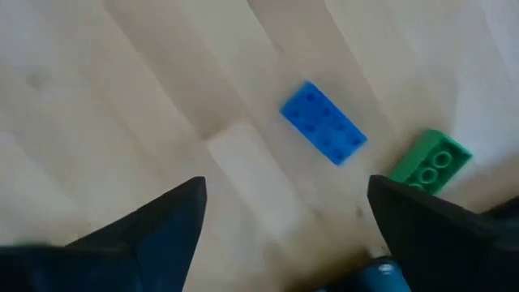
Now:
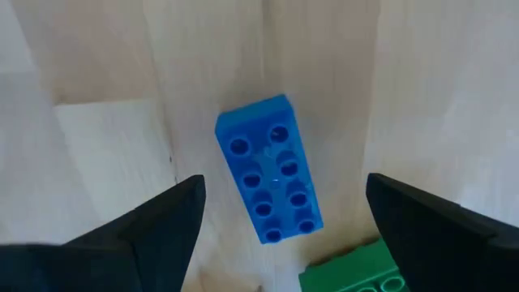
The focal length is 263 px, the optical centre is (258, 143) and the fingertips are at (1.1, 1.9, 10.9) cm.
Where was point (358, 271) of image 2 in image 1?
[415, 158]
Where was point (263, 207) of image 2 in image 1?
[324, 138]
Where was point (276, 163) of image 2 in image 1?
[317, 112]
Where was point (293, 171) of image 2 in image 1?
[329, 112]
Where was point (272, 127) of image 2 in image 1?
[306, 96]
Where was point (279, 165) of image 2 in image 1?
[319, 113]
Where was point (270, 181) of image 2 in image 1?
[320, 124]
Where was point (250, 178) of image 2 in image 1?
[308, 126]
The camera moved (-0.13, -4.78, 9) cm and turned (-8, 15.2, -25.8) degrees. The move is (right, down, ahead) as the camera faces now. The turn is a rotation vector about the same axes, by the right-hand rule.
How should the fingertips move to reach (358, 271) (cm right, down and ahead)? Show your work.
Match in image 1: (415, 158)
Lens distortion: small
With the camera's turn undone = (415, 158) rotated by (8, -15.2, 25.8) degrees = (321, 167)
Shift in y = 167 − 271 = -104 px
Pixels from centre = 167 − 143 = 24 px
Depth = (focal length × move down − pixels from centre × move ahead) ÷ shift = (263 × (-4.78) − 24 × 9) ÷ (-104) = (-1257.14 − 216) ÷ (-104) = -1473.14 ÷ (-104) = 14.2 cm
Right of the camera = (x − centre x) × depth ÷ focal length = (358 − 258) × 14.2 ÷ 263 = 5.4 cm
Down from the camera = (y − centre y) × depth ÷ focal length = (271 − 143) × 14.2 ÷ 263 = 6.9 cm
From the fingertips = (right, down, depth) − fingertips = (5.4, 6.9, 14.2) − (1.1, 1.9, 10.9) = (4.3, 5.0, 3.3) cm
Is that point where the fingertips would close? no
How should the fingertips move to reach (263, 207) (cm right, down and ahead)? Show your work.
Match in image 1: (324, 138)
Lens distortion: small
With the camera's turn undone = (324, 138) rotated by (8, -15.2, 25.8) degrees = (259, 116)
Shift in y = 116 − 207 = -91 px
Pixels from centre = 116 − 143 = -27 px
Depth = (focal length × move down − pixels from centre × move ahead) ÷ shift = (263 × (-4.78) − (-27) × 9) ÷ (-91) = (-1257.14 − (-243)) ÷ (-91) = -1014.14 ÷ (-91) = 11.1 cm
Right of the camera = (x − centre x) × depth ÷ focal length = (263 − 258) × 11.1 ÷ 263 = 0.2 cm
Down from the camera = (y − centre y) × depth ÷ focal length = (207 − 143) × 11.1 ÷ 263 = 2.7 cm
From the fingertips = (right, down, depth) − fingertips = (0.2, 2.7, 11.1) − (1.1, 1.9, 10.9) = (-0.9, 0.8, 0.2) cm
Is that point where the fingertips would close? yes
